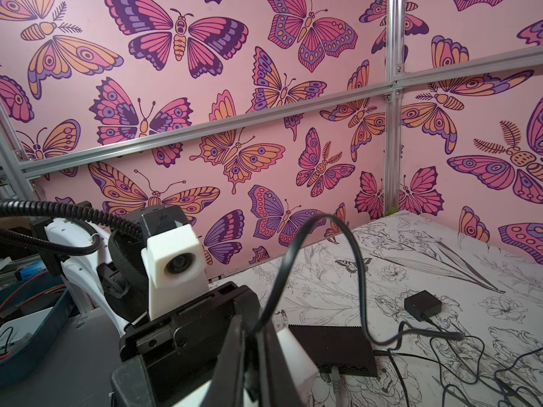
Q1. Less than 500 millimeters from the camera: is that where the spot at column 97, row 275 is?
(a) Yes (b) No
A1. a

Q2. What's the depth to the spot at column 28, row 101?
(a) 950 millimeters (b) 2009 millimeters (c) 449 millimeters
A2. c

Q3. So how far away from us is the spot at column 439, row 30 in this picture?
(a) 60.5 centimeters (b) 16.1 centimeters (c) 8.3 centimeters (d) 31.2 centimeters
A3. a

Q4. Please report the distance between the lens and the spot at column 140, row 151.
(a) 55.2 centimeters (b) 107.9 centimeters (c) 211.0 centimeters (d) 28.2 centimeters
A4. a

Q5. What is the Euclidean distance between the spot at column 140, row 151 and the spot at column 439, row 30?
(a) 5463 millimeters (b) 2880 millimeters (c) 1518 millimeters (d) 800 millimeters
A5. d

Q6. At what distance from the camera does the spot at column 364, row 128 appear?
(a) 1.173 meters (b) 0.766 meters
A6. b

